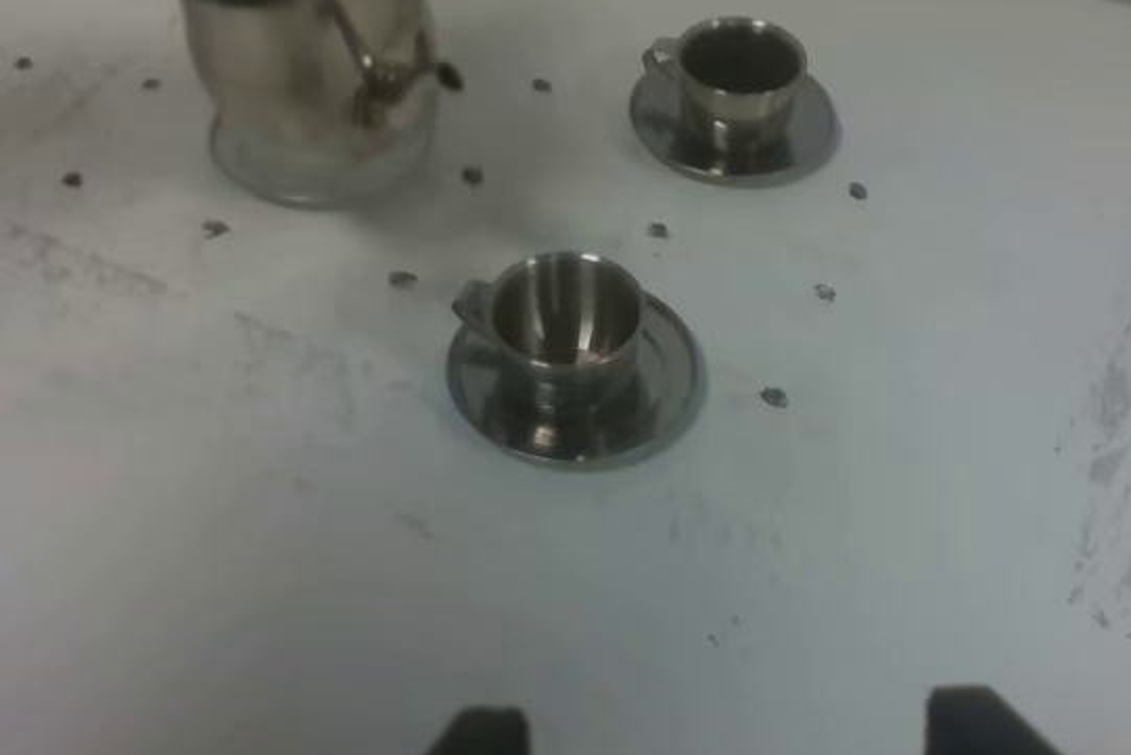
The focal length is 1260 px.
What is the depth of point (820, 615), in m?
0.419
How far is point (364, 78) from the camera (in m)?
0.475
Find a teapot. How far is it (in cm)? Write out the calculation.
Location: (316, 53)
Endpoints: (200, 81), (428, 12)
Apparent span = √((428 - 200)² + (81 - 12)²) = 238 px
Actual span ≈ 9.1 cm
Depth = focal length · actual span / apparent span = 1260 · 9.1 / 238 = 48.2 cm
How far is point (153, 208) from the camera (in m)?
0.533
